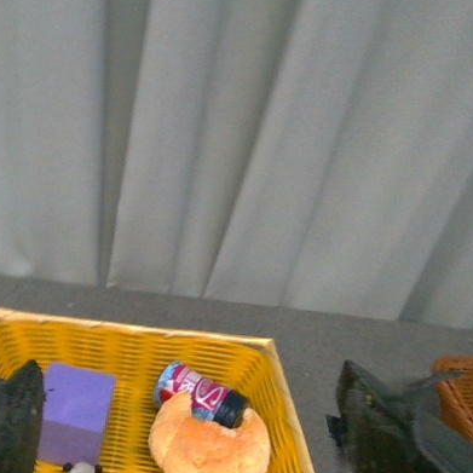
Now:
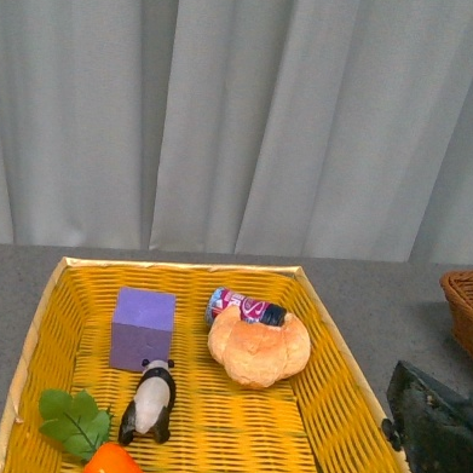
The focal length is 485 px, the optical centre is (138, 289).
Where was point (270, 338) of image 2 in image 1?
[221, 446]
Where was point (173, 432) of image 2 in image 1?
out of view
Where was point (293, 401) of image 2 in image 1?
out of view
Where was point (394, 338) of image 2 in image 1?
hidden
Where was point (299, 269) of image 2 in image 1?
[270, 342]
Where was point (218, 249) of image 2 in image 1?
[185, 292]
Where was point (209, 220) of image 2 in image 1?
[177, 260]
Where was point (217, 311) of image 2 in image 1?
[166, 394]
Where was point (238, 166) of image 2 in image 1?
[214, 204]
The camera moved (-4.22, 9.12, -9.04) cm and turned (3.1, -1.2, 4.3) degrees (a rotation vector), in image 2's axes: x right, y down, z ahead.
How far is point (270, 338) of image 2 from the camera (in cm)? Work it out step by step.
In image 1: (221, 446)
Lens distortion: small
Corrected for the turn = (221, 446) rotated by (-3.1, 1.2, -4.3) degrees = (246, 469)
Shift in y = 469 - 338 = 131 px
Pixels from centre = 469 - 289 = 180 px
Depth = (focal length * move down - pixels from centre * move ahead) / shift = (485 * 9.12 - 180 * (-9.04)) / 131 = (4423.2 - (-1627.2)) / 131 = 6050.4 / 131 = 46.2 cm
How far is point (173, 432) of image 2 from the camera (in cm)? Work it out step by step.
In image 1: out of view, so can't triangulate
Depth by eye: about 43.2 cm
